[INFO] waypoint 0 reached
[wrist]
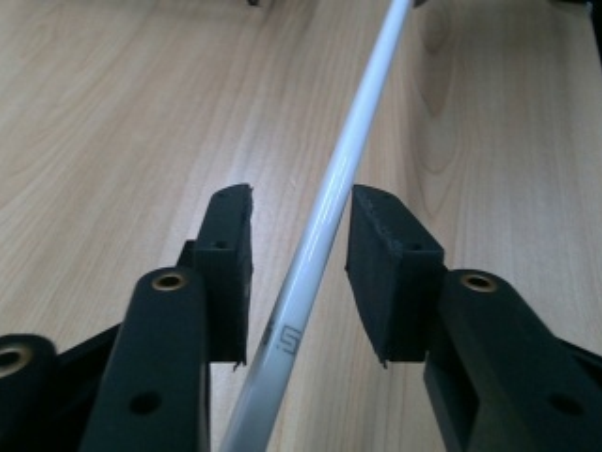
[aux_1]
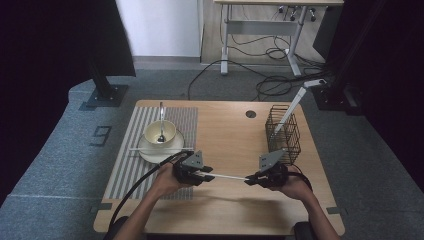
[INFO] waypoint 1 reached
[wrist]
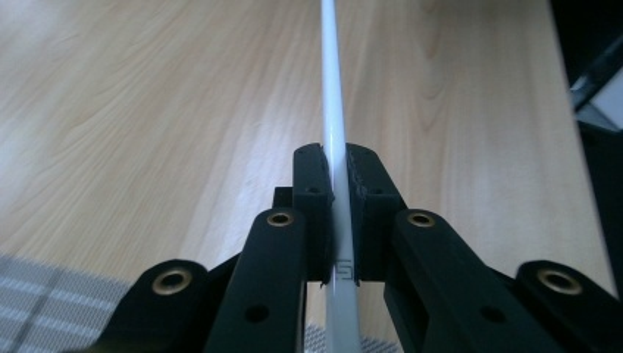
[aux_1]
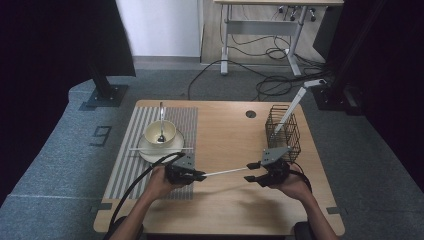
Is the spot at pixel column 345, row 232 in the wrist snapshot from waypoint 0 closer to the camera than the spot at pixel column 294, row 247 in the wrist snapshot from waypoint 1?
no
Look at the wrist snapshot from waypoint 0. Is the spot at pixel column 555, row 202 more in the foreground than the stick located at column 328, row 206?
no
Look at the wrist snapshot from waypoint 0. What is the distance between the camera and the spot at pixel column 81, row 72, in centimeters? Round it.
26 centimeters
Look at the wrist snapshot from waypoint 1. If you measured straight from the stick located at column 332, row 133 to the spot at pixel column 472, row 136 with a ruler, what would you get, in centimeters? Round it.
13 centimeters
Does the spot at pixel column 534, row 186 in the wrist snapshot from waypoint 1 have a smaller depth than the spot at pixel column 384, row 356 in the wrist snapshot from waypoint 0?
no
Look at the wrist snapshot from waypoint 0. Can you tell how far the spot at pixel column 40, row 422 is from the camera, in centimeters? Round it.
5 centimeters
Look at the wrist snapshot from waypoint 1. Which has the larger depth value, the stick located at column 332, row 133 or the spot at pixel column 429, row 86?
the spot at pixel column 429, row 86
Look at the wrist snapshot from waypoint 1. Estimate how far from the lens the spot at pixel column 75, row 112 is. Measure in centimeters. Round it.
22 centimeters
